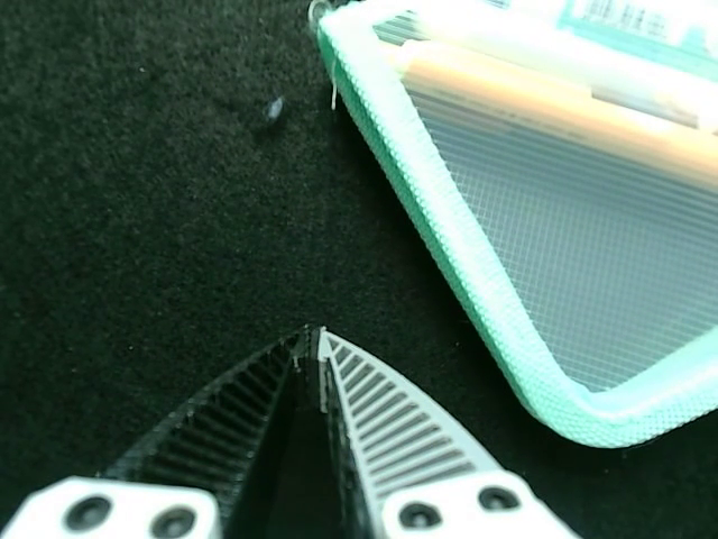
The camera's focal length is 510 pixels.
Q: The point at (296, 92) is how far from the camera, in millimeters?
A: 159 mm
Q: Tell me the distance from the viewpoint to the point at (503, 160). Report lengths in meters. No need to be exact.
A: 0.15 m
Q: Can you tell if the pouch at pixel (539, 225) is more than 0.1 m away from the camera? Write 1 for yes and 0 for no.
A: 1
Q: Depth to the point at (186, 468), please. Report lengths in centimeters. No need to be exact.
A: 9 cm
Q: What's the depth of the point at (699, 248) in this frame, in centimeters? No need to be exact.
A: 15 cm
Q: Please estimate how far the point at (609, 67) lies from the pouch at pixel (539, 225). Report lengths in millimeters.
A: 53 mm
